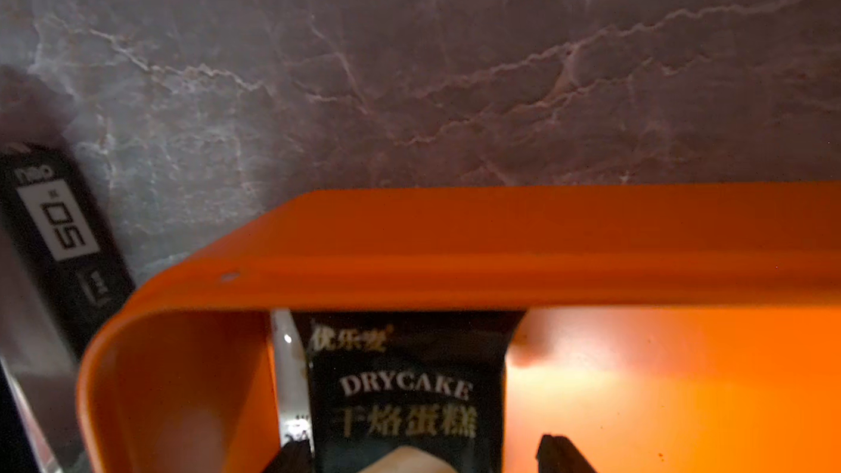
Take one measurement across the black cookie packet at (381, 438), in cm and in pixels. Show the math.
Real size ≈ 3.7 cm
Edges: (313, 439), (502, 437)
Size in pixels = √((502 − 313)² + (439 − 437)²) = 189 px
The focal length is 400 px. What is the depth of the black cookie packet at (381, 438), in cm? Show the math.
Distance from the camera = focal length × real size / size in pixels = 400 × 3.7 / 189 = 7.8 cm
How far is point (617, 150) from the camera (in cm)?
10.0
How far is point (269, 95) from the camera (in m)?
0.103
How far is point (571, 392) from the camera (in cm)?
11.6
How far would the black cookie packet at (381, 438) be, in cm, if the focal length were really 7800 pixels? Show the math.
Distance from the camera = focal length × real size / size in pixels = 7800 × 3.7 / 189 = 152.7 cm
